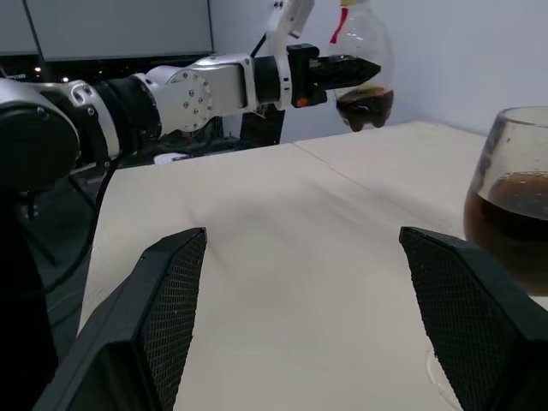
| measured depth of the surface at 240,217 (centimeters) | 43.9 |
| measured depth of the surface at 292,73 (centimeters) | 34.9 |
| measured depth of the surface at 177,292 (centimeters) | 7.6 |
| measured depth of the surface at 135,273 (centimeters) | 7.2 |
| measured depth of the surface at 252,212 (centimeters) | 45.0 |
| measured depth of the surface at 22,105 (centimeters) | 21.5 |
